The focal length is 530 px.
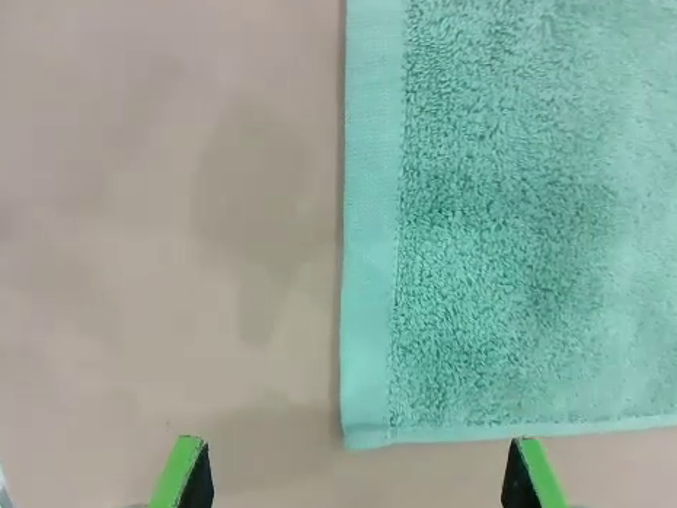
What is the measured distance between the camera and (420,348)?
6.98 inches

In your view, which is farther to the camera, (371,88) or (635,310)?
(635,310)

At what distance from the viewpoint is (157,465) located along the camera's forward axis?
0.184 meters

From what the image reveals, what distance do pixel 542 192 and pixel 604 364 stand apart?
75 millimetres

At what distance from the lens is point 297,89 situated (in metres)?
0.155

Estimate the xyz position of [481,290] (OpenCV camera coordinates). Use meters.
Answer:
(0.048, 0.012, 0.173)

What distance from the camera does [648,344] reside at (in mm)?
184

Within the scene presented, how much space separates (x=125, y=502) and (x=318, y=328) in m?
0.113

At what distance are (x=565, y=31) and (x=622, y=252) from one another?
0.267 ft

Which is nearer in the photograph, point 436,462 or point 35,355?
point 35,355

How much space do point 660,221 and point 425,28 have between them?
111 millimetres

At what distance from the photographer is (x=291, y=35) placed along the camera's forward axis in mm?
150

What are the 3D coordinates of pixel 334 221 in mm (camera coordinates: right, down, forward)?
(-1, -10, 166)

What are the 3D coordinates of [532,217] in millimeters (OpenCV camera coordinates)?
(64, -13, 168)

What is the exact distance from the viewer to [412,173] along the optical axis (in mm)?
162

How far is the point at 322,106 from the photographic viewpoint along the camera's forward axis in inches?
6.16

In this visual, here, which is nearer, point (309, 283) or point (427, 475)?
point (309, 283)

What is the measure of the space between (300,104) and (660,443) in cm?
21.0

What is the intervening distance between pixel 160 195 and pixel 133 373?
64mm

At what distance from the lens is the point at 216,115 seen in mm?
155

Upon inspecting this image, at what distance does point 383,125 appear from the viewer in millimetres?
158
